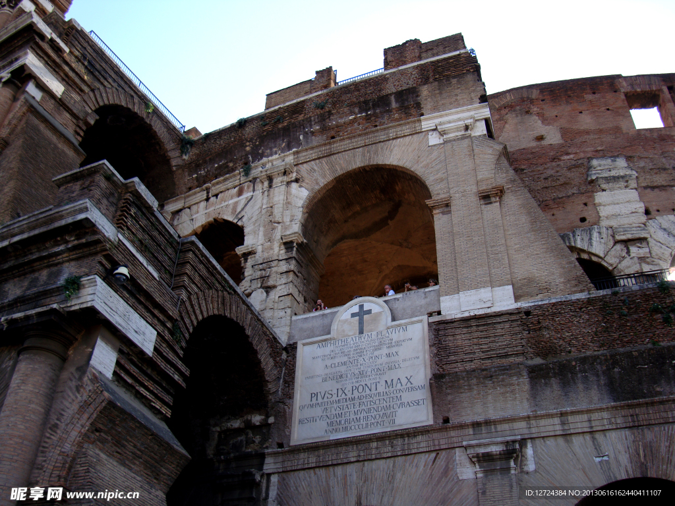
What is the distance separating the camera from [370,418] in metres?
8.58

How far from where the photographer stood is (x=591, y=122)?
49.7 ft

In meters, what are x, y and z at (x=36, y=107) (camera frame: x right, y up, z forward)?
(-4.62, 2.24, 10.31)

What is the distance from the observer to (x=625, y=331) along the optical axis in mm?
8070

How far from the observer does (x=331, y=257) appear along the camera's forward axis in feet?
47.3

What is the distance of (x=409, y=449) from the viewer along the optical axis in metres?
8.11

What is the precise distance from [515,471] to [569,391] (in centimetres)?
115

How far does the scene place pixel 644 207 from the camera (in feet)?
43.9

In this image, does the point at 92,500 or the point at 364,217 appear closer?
the point at 92,500

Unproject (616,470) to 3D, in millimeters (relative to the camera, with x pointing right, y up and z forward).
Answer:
(2958, -2307, 7137)

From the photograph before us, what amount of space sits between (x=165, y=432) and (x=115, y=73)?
8.50 metres

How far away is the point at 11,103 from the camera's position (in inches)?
404

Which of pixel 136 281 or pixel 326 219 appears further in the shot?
pixel 326 219

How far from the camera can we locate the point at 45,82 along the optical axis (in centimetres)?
1066

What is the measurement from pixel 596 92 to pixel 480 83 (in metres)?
5.30

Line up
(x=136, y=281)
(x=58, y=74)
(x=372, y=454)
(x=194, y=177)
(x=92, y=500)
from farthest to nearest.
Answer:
(x=194, y=177)
(x=58, y=74)
(x=372, y=454)
(x=136, y=281)
(x=92, y=500)

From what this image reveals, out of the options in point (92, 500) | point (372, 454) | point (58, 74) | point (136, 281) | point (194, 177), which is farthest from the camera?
point (194, 177)

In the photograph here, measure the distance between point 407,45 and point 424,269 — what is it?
4668mm

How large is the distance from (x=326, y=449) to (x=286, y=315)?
2405mm

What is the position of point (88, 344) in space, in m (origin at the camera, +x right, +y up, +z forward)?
(-2.37, -0.87, 6.39)

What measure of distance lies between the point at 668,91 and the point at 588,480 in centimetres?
1176

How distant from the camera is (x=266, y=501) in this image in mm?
8430

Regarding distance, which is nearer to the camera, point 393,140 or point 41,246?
point 41,246
